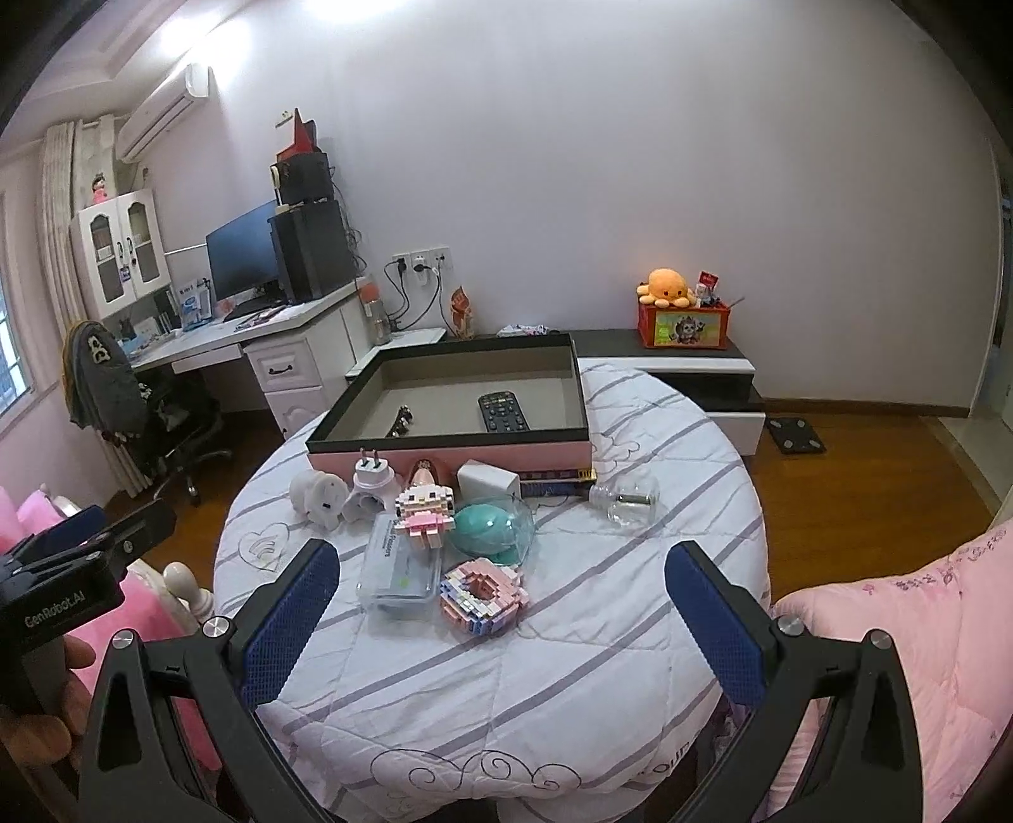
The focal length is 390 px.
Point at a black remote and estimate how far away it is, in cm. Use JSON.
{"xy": [503, 409], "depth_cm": 44.0}
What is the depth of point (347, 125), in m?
1.138
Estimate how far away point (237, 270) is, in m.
1.410
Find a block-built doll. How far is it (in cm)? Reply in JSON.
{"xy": [425, 516], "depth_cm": 27.3}
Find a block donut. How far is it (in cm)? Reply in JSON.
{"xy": [485, 594], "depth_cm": 24.7}
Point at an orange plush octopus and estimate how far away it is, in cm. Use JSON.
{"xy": [661, 285], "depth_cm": 119.8}
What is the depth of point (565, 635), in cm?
22.9
